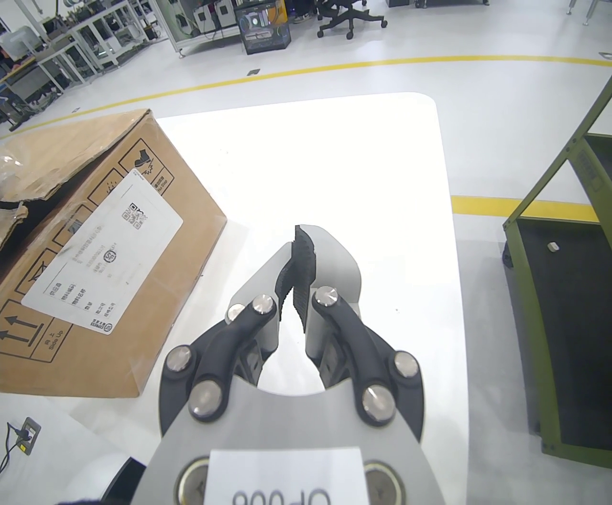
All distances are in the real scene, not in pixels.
> What's the distance between the point at [61, 259] and the point at [95, 42]? Roughly is fine. Don't use digits.
five hundred fifty-one centimetres
> How far back from the lens is the point at [135, 15]? Roughly is fine. Don't use digits.
three hundred fifty-six centimetres
> Determine whether the point at [95, 42] is positioned farther from the camera than the point at [433, 383].
yes
> I need to know which of the point at [398, 28] and the point at [301, 89] is farther from the camera.
the point at [398, 28]
